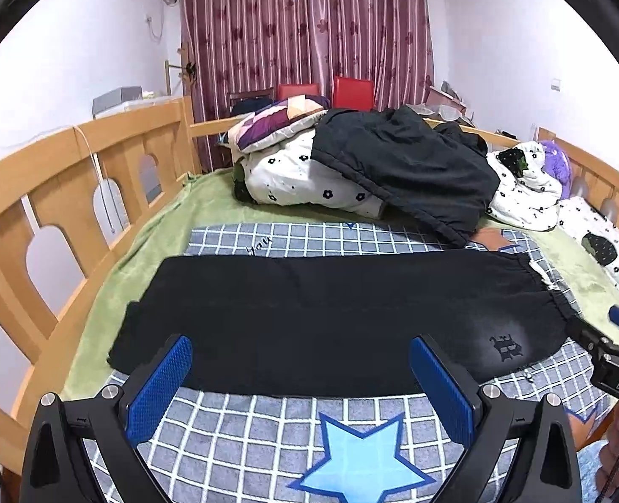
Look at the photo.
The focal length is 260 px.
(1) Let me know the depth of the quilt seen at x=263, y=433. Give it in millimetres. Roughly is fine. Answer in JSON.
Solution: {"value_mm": 270}
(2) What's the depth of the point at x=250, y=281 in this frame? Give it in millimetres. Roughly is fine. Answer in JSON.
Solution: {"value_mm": 506}
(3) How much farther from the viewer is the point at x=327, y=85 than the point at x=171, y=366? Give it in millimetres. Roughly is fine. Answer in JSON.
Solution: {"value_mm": 1909}
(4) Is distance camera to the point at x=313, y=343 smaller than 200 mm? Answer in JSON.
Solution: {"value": false}
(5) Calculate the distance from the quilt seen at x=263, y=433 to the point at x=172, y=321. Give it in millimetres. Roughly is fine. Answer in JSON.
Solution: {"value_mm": 257}
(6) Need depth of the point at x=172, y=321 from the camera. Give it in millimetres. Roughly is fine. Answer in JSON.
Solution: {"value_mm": 410}
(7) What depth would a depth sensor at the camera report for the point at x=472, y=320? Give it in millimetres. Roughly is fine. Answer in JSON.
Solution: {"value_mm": 383}
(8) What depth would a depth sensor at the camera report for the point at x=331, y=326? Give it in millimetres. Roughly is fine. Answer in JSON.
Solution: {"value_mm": 413}
